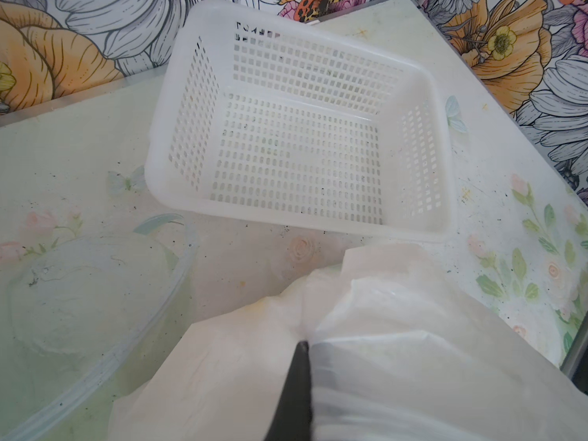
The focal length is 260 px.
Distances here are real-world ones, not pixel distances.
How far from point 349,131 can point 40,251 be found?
432 millimetres

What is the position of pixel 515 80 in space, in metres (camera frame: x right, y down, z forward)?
(0.526, -0.310, 0.574)

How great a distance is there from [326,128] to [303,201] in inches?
5.09

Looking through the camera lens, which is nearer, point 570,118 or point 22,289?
point 22,289

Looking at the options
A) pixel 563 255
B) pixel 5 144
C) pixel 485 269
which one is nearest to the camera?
pixel 5 144

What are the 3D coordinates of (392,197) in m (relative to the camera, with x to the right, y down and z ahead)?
(0.157, -0.036, 0.409)

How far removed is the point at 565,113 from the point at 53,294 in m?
0.933

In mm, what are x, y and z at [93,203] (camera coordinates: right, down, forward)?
(-240, -21, 337)

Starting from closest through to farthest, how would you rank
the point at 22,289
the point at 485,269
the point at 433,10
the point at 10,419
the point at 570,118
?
1. the point at 10,419
2. the point at 22,289
3. the point at 485,269
4. the point at 570,118
5. the point at 433,10

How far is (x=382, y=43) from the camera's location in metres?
0.533

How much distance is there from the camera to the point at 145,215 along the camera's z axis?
344mm

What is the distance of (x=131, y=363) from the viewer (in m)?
0.301

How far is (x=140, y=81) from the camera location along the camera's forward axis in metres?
0.408

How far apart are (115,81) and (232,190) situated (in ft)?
0.779

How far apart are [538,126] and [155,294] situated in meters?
0.842

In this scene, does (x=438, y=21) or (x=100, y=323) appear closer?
(x=100, y=323)

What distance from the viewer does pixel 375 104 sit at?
43.1 centimetres

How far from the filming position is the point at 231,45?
36.3 cm

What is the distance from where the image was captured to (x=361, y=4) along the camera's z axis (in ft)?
1.876

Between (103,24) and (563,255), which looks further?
(563,255)

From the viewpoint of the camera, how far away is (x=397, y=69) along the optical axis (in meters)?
0.382

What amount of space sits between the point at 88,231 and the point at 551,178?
82.1 centimetres

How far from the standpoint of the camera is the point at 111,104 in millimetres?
374
